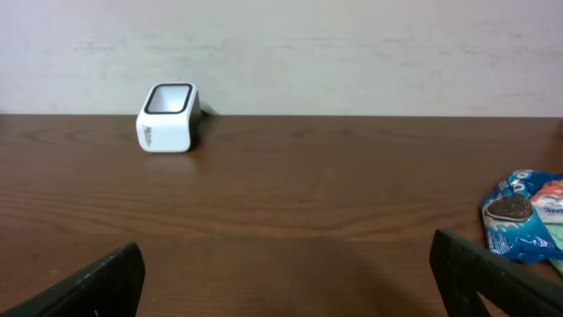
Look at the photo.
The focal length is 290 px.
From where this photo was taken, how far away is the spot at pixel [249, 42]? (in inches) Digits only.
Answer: 21.7
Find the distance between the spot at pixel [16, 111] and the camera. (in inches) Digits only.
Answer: 26.0
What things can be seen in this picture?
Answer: White box-shaped object, blue packet, brown table, white wall, gripper fingers
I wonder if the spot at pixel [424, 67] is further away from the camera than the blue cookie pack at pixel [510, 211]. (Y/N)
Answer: Y
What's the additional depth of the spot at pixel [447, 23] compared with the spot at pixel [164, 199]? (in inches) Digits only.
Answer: 5.0
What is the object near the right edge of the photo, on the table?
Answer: It is a shiny blue snack packet with a dark round cookie pictured on it.
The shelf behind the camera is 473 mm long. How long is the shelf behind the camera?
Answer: The shelf behind the camera is 473 mm long.
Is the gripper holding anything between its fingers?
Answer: No, nothing is held.
